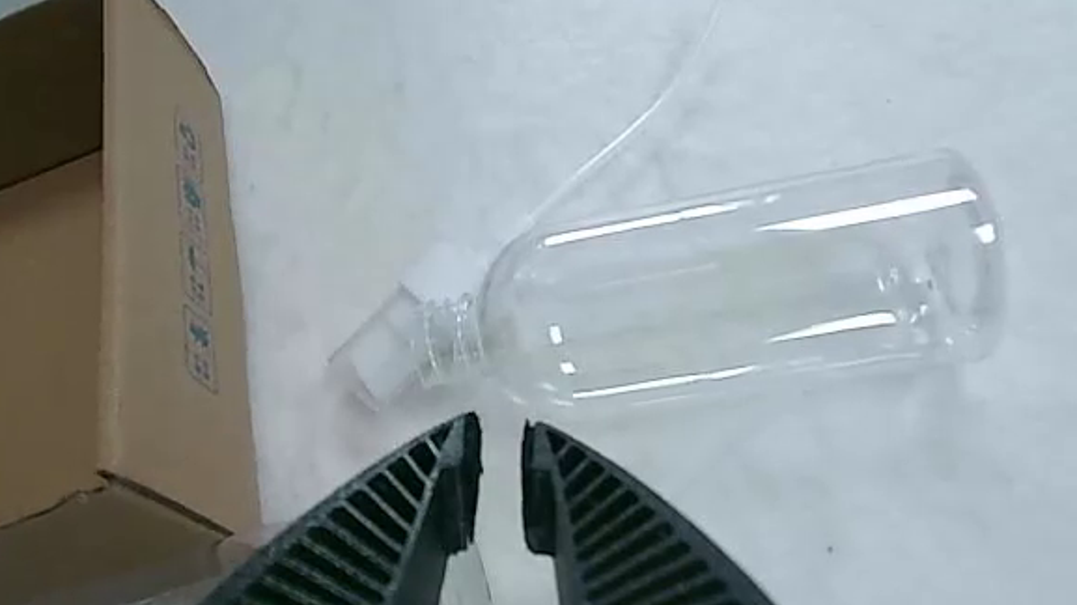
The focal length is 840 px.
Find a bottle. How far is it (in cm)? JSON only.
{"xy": [846, 269], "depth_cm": 19.8}
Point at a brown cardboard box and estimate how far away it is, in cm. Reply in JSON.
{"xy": [30, 419], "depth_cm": 22.5}
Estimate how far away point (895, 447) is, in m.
0.178
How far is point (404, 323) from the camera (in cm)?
20.8
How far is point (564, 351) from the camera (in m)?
0.203
